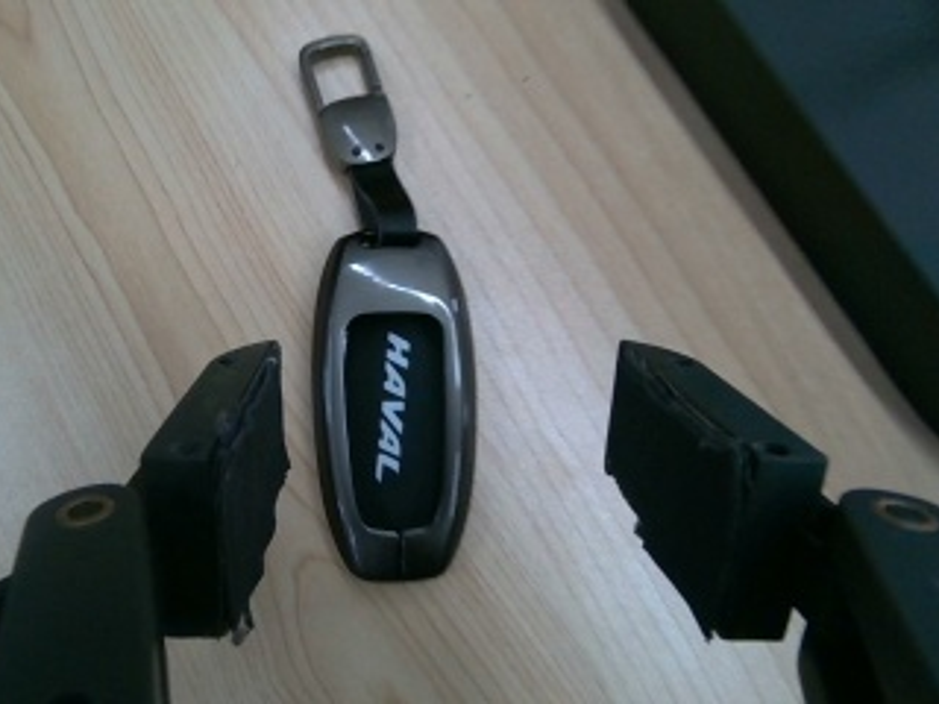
What would a ruler say the key fob at (394, 362) is, lengthwise, in cm?

It comes to about 8.3 centimetres.

Check whether the key fob at (394, 362) measures more than 2 centimetres from side to side.

yep

Give me the direct distance from the key fob at (394, 362) to the metal clasp at (356, 118). (in cm)

~7.2 centimetres

